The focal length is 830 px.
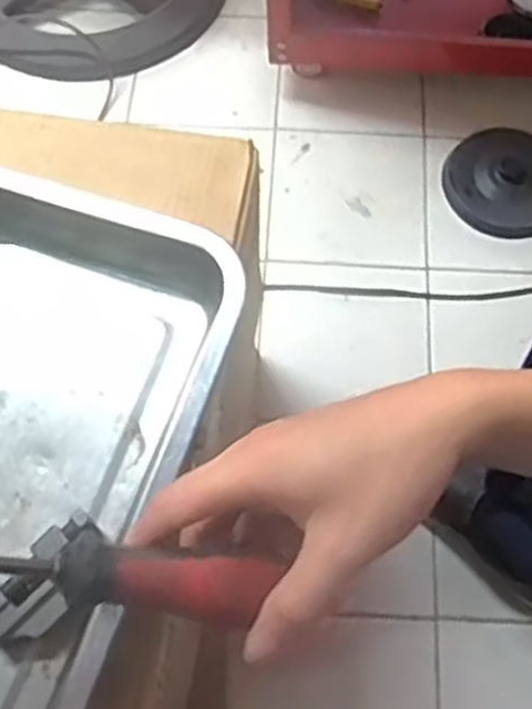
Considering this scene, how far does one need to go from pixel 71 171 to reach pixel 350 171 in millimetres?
585

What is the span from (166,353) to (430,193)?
0.636 m

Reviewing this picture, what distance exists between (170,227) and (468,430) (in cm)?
20.4

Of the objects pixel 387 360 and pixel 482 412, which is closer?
pixel 482 412

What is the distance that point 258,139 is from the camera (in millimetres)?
1065

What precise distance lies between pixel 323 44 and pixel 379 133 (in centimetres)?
14.6

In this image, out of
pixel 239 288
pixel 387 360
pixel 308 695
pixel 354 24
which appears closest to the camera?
pixel 239 288

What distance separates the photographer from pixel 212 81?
1102 mm

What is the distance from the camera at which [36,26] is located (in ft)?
3.574

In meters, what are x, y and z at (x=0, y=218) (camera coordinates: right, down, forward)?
(-0.156, -0.081, 0.492)

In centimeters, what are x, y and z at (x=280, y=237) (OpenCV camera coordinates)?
(1.9, -14.6, 101.3)

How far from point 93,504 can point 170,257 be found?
13.7cm

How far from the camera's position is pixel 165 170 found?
0.522m

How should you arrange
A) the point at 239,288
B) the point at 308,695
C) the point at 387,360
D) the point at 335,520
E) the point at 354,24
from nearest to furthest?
1. the point at 335,520
2. the point at 239,288
3. the point at 308,695
4. the point at 387,360
5. the point at 354,24

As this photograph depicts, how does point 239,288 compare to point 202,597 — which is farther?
point 239,288

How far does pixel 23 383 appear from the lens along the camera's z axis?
0.476 meters

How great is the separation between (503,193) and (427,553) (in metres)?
0.442

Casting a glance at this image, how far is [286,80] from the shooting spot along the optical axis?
1.087 m

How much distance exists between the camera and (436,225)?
3.310 ft

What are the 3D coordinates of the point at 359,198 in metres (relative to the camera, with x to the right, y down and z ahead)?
(0.119, -0.199, 1.029)

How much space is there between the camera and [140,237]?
46.2 cm

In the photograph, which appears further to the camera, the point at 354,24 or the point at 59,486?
the point at 354,24

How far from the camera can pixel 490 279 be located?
98.3 centimetres
